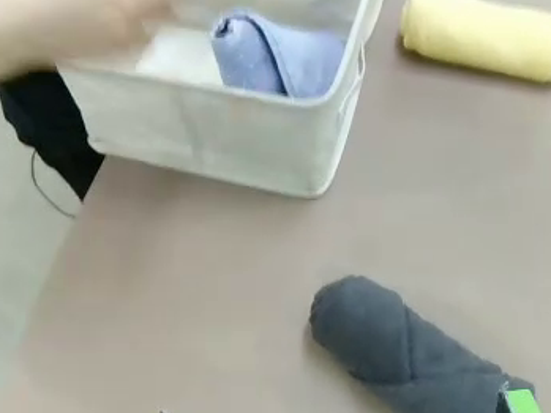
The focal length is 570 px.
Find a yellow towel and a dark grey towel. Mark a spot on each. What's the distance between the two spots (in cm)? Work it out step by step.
Yellow towel: pixel (450, 27), depth: about 61.3 cm
Dark grey towel: pixel (409, 363), depth: about 44.0 cm
Gap across the image: about 36.6 cm
Depth gap = 61.3 - 44.0 = 17.3 cm
Straight-line distance = sqrt(gap across the image^2 + depth gap^2) = sqrt(36.6^2 + 17.3^2) = 40.5 cm
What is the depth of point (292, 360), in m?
0.51
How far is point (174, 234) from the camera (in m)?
0.57
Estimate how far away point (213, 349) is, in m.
0.52
